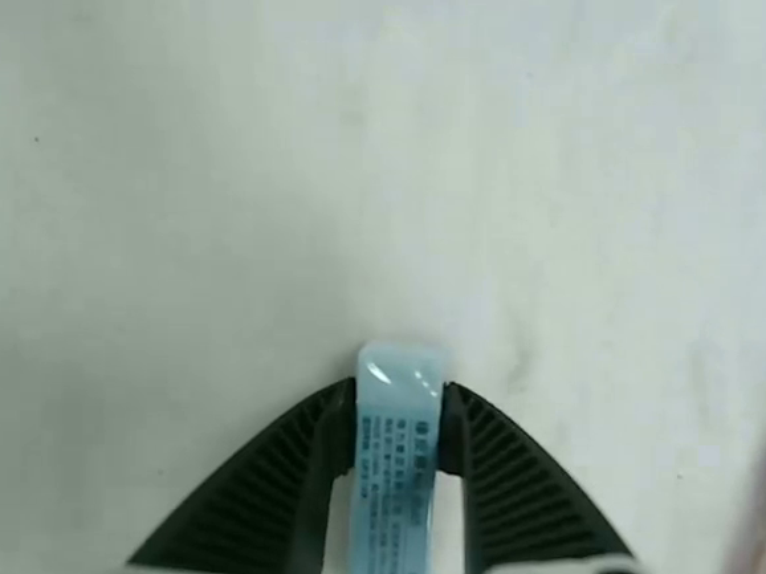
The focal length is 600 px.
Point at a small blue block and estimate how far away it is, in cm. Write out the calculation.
Pixel: (399, 464)
Opposite edges: (354, 488), (433, 491)
Size in the image = sqrt((433 - 354)**2 + (491 - 488)**2) = 79 px
Actual size ~ 1.8 cm
Distance from the camera = focal length * actual size / size in the image = 600 * 1.8 / 79 = 13.7 cm
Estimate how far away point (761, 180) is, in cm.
14.4
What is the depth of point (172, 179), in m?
0.140
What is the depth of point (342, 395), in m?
0.127
